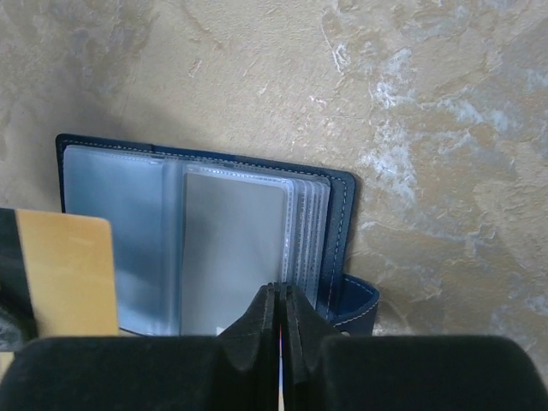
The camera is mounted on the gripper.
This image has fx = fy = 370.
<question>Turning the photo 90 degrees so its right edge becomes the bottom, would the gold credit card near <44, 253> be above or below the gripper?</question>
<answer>Above.</answer>
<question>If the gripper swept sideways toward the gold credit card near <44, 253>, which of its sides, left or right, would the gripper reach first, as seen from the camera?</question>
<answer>Right.</answer>
